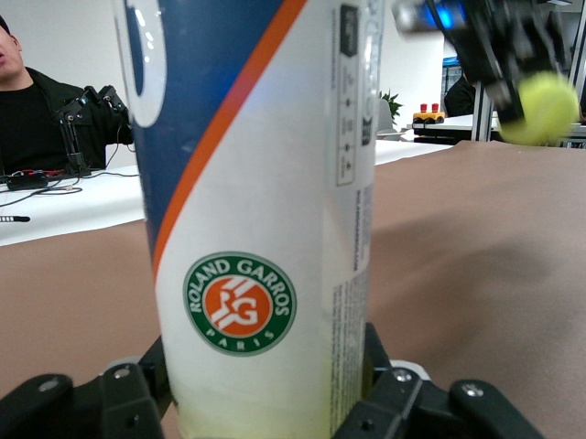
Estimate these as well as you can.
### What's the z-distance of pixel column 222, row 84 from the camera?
7.5 cm.

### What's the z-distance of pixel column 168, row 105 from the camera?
7.9 cm.

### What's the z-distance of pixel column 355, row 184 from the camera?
8.9 cm.

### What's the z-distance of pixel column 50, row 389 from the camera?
9.7 cm.

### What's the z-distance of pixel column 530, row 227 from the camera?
43.8 cm.

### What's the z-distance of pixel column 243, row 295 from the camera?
9.0 cm.

